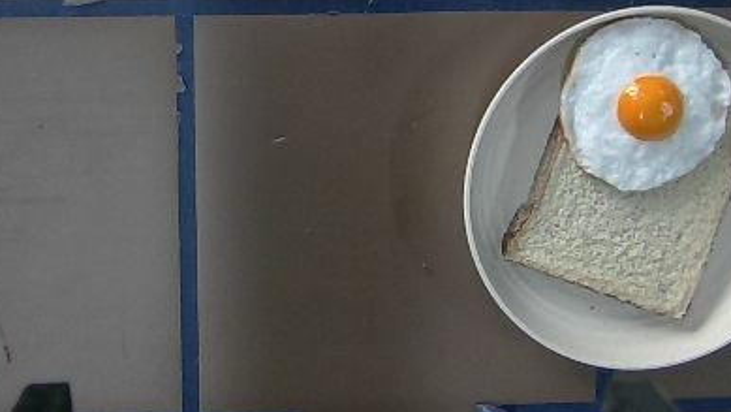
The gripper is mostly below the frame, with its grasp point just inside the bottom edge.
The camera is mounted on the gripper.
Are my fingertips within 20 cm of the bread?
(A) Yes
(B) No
(B)

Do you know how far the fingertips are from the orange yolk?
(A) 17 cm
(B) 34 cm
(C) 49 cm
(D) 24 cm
(B)

